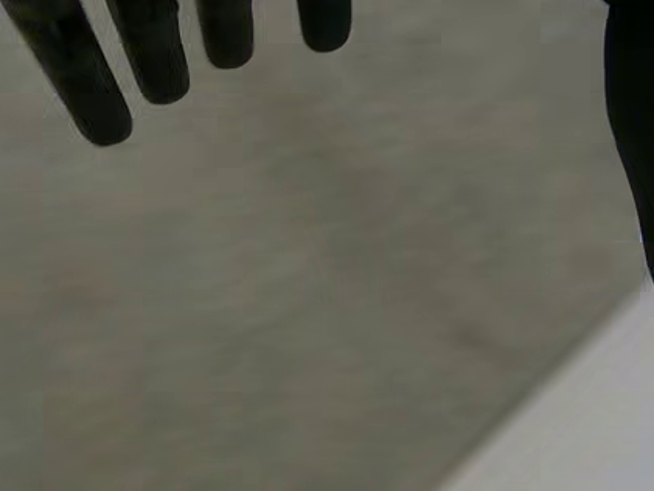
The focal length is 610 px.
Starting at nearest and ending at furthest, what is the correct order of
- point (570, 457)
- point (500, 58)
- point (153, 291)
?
1. point (570, 457)
2. point (153, 291)
3. point (500, 58)

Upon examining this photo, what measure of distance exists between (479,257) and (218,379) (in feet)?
1.068

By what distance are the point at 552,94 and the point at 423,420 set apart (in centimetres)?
43.0

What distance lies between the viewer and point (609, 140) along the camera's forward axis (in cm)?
77.1

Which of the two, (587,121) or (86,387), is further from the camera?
(587,121)

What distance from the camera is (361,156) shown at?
2.248ft

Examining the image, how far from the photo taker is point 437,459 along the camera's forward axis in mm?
663

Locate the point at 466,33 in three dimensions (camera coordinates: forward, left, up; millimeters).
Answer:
(738, -168, 254)

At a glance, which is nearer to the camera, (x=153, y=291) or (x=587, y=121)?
(x=153, y=291)

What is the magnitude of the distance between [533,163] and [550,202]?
52 millimetres

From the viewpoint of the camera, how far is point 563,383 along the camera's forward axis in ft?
2.051

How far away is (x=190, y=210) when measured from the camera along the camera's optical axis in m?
0.632

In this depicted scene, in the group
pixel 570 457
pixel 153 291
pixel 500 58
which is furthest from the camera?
pixel 500 58

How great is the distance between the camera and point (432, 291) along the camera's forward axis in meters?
0.687

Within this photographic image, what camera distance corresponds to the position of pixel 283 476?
0.621 metres

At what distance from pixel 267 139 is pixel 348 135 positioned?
0.091 m

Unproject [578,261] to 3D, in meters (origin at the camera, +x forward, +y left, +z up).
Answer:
(0.740, -0.309, -0.020)

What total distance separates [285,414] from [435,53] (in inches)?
17.58

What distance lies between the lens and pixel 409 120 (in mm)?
705

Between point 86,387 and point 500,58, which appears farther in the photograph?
point 500,58

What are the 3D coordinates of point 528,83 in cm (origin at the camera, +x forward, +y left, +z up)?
(75.1, -24.9, 19.9)

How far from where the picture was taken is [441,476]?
632 mm

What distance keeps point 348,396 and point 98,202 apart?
12.79 inches
